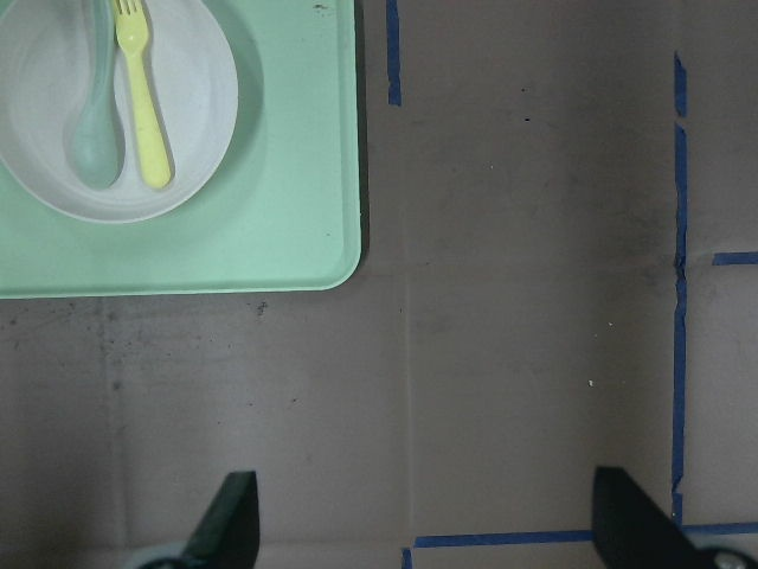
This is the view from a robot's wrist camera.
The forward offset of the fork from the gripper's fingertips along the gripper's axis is 29.6cm.
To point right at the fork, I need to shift 21.1cm to the left and 22.9cm up.
